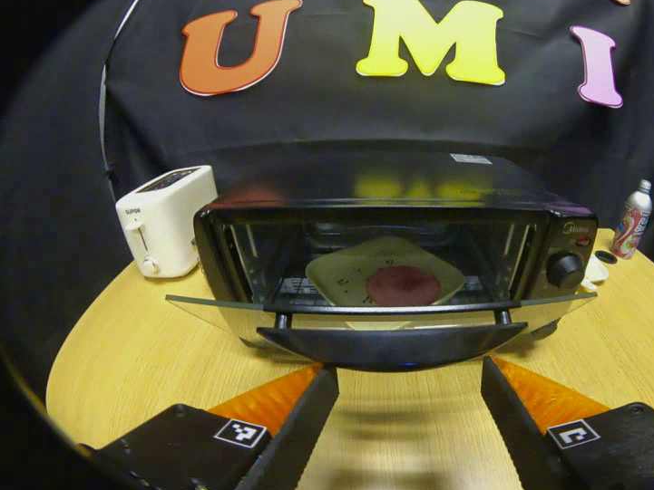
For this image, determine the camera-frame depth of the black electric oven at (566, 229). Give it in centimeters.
15.3
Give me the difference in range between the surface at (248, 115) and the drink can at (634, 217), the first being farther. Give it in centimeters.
27.3
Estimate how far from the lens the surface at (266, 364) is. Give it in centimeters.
27.8
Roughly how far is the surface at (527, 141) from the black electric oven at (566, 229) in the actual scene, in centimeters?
49.1
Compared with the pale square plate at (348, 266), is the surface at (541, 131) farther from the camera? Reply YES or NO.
YES
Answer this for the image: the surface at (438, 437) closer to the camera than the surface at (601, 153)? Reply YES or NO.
YES
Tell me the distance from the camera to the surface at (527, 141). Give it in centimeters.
48.7
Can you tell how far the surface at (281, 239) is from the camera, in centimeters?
32.1
